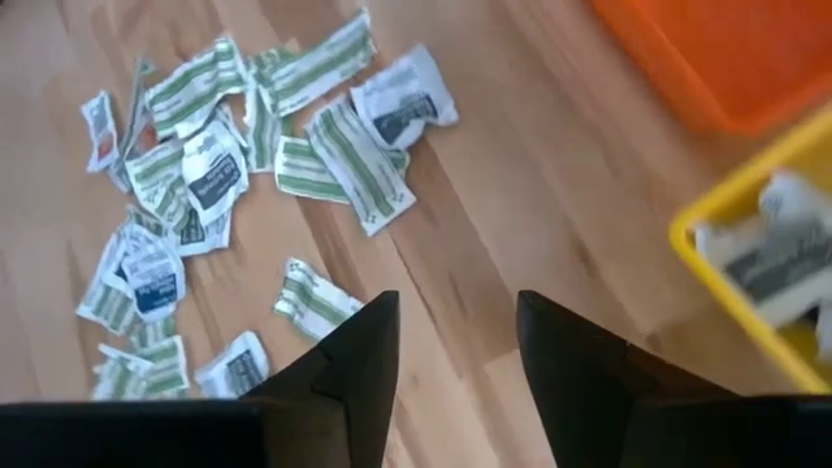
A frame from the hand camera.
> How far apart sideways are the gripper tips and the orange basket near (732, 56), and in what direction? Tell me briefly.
12.7 cm to the right, more or less.
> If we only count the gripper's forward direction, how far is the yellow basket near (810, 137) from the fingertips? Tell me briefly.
Something like 3.7 cm.
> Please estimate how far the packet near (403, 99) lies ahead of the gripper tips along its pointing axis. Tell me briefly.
Something like 15.4 cm.
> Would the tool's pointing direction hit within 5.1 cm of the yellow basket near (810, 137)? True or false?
false
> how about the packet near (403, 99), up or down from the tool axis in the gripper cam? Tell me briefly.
Go up.
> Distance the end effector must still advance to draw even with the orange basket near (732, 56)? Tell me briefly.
Something like 10.6 cm.
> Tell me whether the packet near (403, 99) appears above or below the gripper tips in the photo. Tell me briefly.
The packet near (403, 99) appears above the gripper tips in the photo.
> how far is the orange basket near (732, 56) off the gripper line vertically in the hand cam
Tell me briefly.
The orange basket near (732, 56) is 6.4 cm up.
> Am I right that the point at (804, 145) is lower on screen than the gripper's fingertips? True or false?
False.
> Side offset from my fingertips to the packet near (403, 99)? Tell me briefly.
I'd say 2.2 cm to the left.
